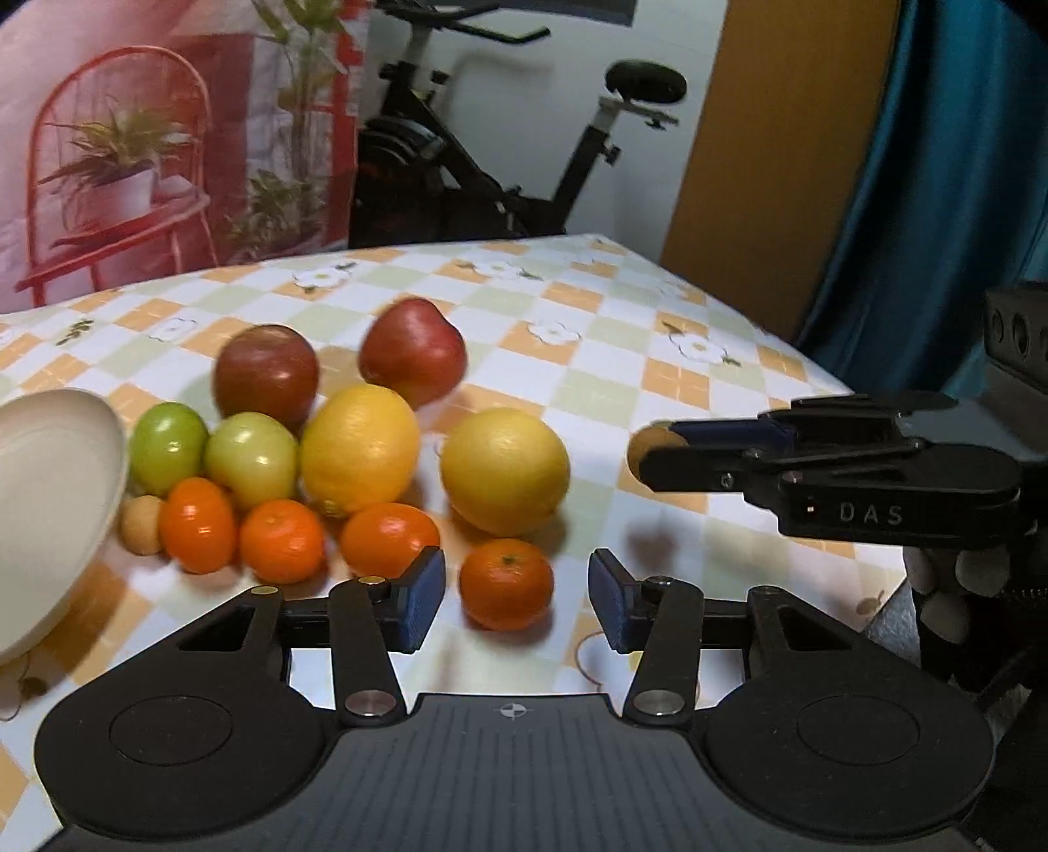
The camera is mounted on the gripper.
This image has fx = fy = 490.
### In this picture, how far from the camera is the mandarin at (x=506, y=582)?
0.18 m

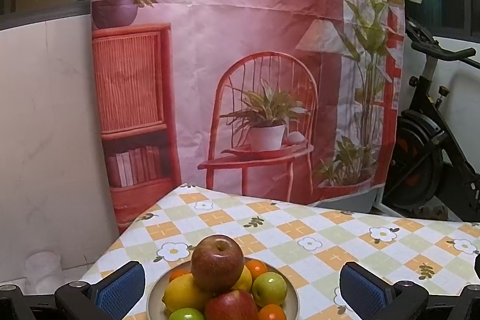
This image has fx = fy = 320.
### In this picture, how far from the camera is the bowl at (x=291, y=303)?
0.40 m

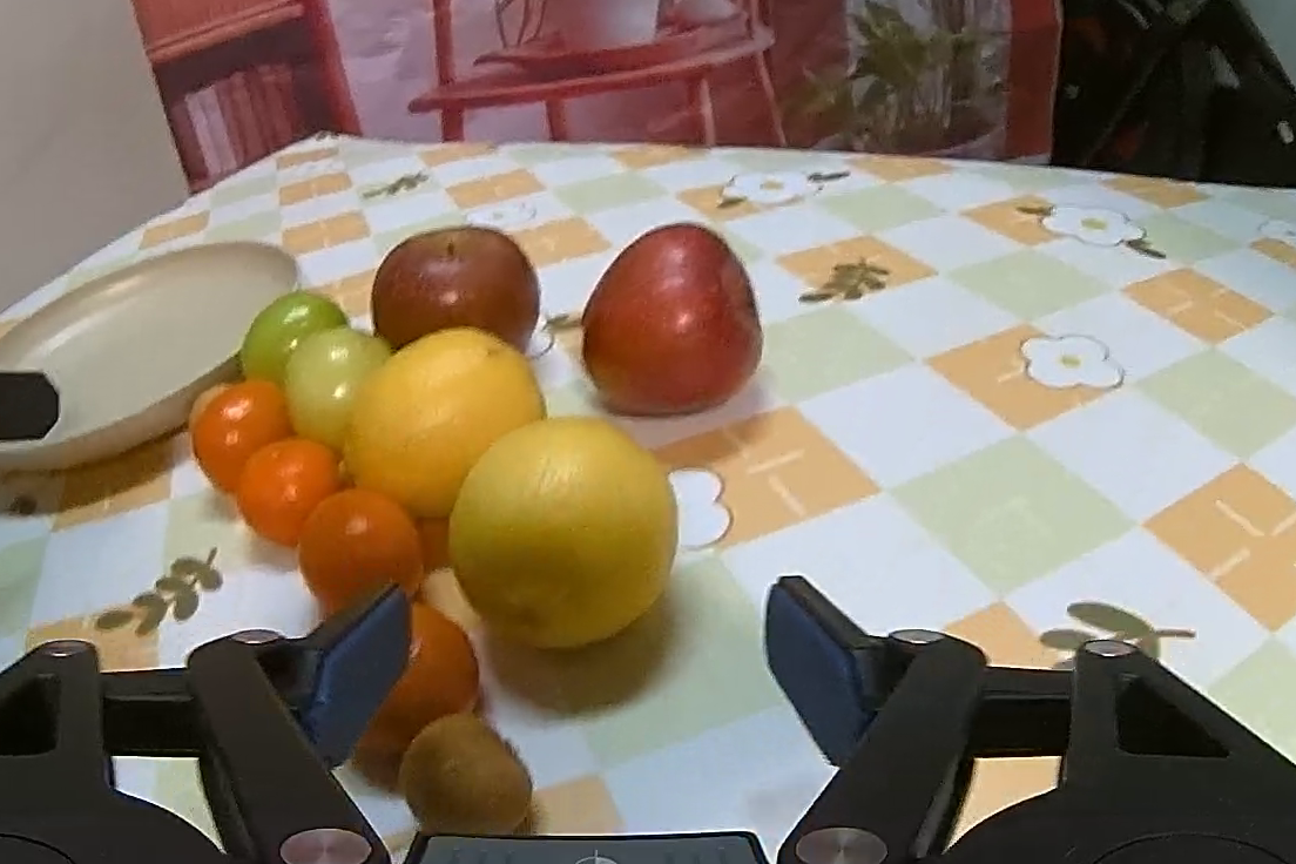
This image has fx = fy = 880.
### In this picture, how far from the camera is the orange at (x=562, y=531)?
0.19 m

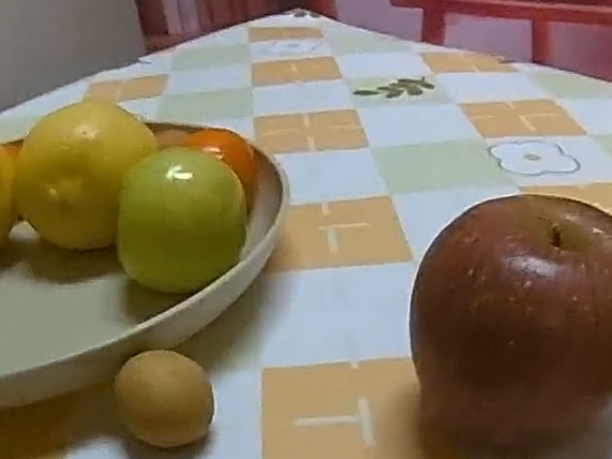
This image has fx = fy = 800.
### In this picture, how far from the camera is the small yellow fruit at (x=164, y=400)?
0.21 m

